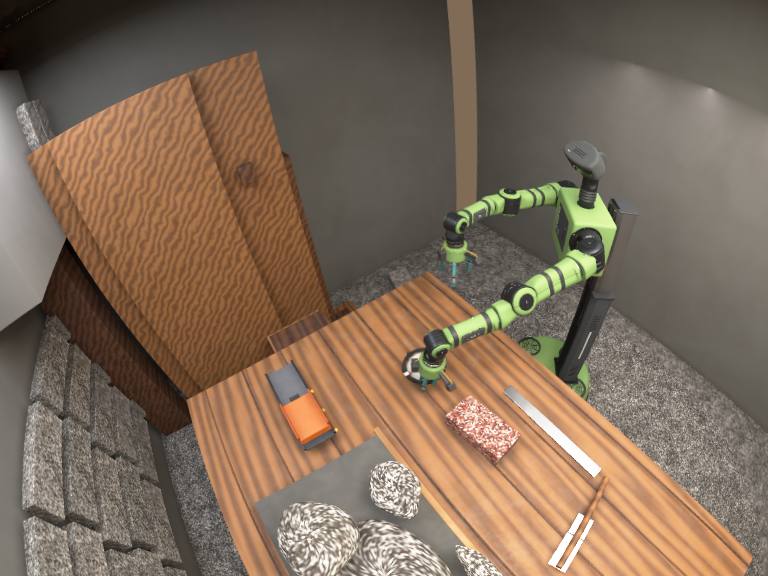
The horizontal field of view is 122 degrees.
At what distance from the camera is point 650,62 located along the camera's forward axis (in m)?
1.278

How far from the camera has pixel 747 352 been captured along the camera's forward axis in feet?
4.511

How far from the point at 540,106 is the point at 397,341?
190.7 centimetres

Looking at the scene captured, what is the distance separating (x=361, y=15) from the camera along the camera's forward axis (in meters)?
1.734

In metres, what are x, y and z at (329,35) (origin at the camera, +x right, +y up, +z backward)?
(-0.317, 1.467, -1.721)

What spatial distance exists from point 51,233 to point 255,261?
3.308 ft

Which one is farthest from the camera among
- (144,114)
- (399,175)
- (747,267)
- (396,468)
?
(399,175)

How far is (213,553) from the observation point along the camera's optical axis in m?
1.403

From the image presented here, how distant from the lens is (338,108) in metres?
2.029

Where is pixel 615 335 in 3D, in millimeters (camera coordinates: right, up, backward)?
(1620, -332, -2147)

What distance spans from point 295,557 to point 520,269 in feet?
8.552

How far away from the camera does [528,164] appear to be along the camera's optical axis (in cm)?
245.8

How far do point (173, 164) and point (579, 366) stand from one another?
2072 millimetres

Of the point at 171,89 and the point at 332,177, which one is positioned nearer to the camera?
the point at 171,89

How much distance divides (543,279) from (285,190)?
3.990 feet

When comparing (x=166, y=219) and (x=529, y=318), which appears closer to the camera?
(x=166, y=219)

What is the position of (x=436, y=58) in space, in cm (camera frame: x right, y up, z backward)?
(37.0, 161.7, -216.6)

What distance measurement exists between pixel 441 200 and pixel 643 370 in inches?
81.05

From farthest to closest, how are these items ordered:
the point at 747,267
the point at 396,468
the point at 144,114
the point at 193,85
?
the point at 747,267 → the point at 193,85 → the point at 144,114 → the point at 396,468

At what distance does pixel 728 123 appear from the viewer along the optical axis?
1.064m

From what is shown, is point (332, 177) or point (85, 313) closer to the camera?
point (85, 313)

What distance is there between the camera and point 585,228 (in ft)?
3.448

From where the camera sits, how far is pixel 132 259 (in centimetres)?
130.3
